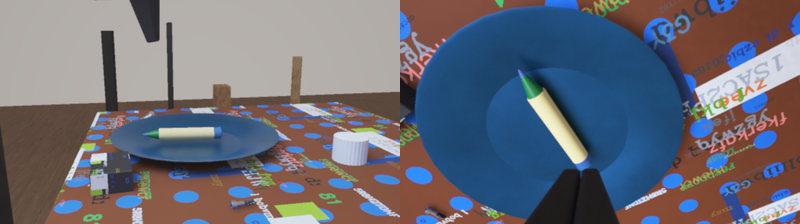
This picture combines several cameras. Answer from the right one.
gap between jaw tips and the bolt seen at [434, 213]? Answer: Approximately 11.4 inches.
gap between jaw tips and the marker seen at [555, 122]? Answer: Approximately 5.2 inches.
